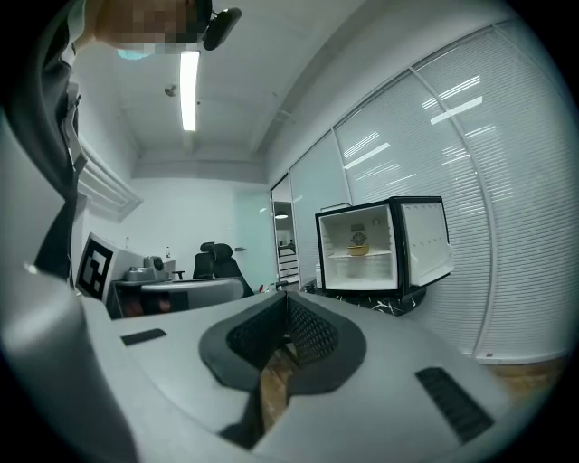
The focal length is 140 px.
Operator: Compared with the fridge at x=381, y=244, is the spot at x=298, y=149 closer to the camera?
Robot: no
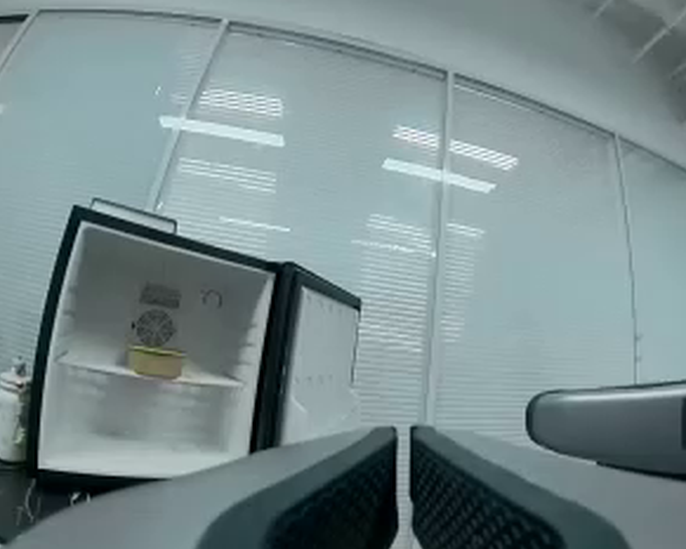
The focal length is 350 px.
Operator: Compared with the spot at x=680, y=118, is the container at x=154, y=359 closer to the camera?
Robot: yes
